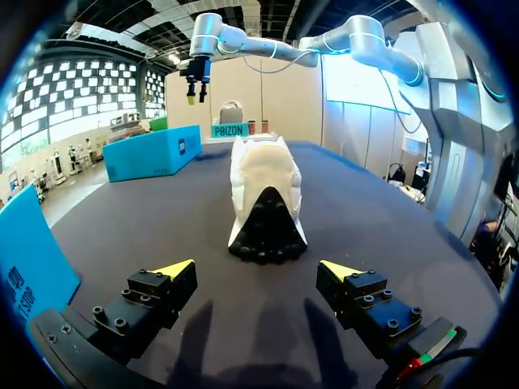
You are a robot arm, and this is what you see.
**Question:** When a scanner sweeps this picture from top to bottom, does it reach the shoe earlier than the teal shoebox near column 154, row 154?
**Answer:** No.

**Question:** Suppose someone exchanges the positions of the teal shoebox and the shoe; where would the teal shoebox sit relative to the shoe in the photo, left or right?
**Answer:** Right.

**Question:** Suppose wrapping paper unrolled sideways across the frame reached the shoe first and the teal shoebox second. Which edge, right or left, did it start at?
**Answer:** Right.

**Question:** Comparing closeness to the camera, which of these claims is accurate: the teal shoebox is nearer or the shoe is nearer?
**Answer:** The shoe is nearer.

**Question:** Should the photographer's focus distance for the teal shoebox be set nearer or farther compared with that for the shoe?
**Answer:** Farther.

